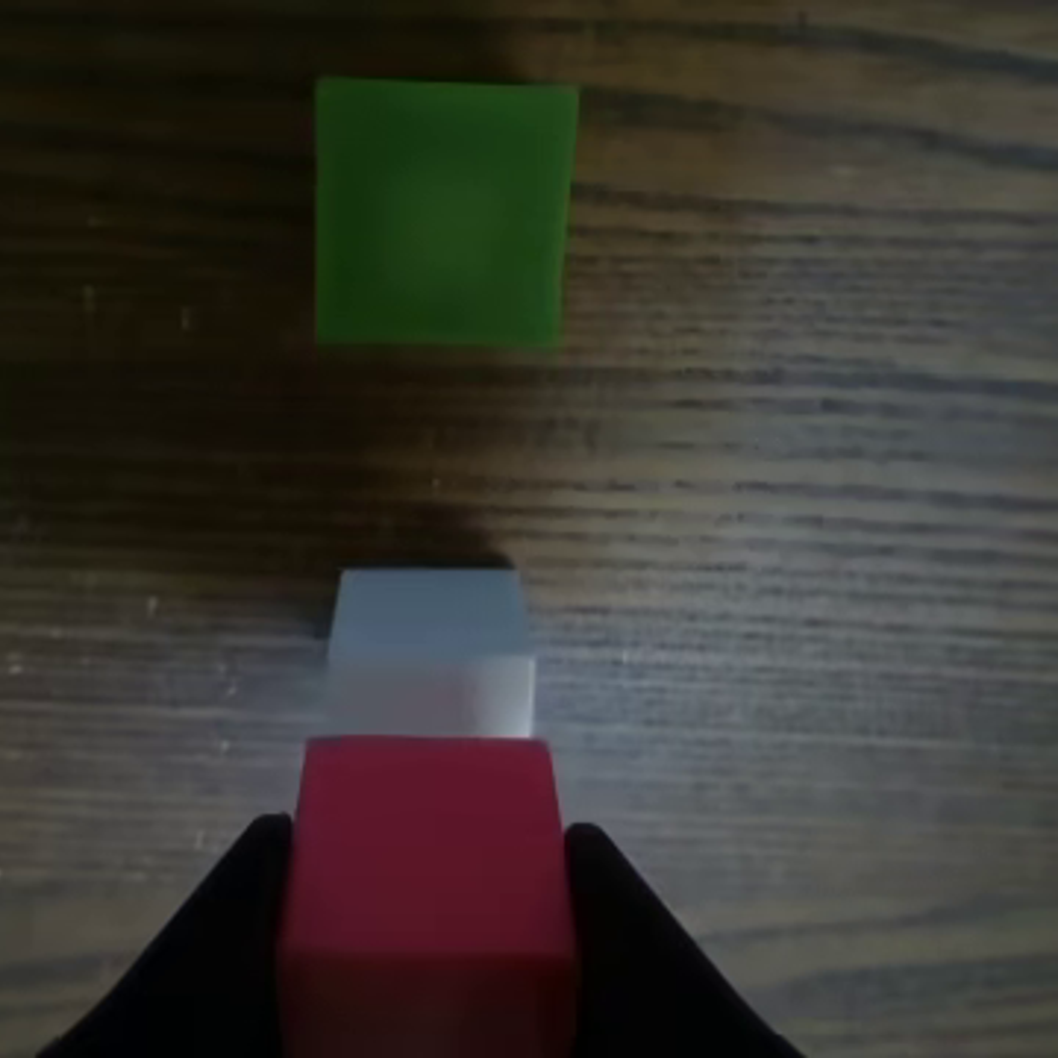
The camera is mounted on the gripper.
which is nearer, the white cube @ (x=436, y=656) or the red cube @ (x=424, y=918)
1. the red cube
2. the white cube

1.

To pick up the green cube @ (x=445, y=213), how wide is it across?
1. 1.0 inches
2. 1.8 inches

1.

Guess how far the green cube @ (x=445, y=213) is from the lens.
1. 6.9 inches
2. 3.8 inches

2.

